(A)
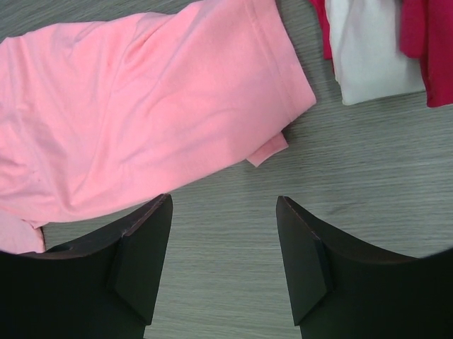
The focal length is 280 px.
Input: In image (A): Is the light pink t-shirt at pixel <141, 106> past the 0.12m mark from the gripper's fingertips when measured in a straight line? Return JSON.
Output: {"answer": true}
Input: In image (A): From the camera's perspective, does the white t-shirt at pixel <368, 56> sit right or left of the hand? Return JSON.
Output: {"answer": "right"}
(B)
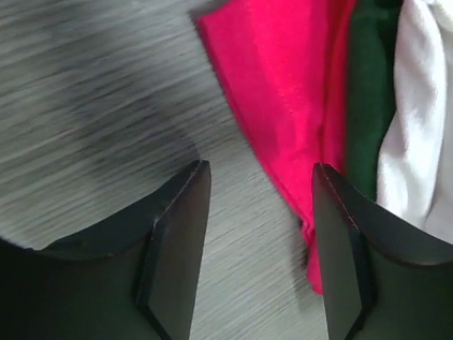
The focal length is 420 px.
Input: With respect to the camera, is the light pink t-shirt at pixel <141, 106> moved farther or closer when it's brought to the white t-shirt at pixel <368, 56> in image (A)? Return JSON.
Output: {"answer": "closer"}
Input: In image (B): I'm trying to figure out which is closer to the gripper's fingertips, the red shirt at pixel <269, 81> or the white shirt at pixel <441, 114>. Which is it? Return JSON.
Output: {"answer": "red shirt"}
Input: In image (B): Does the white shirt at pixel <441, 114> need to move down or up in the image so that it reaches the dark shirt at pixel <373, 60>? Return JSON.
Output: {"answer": "up"}
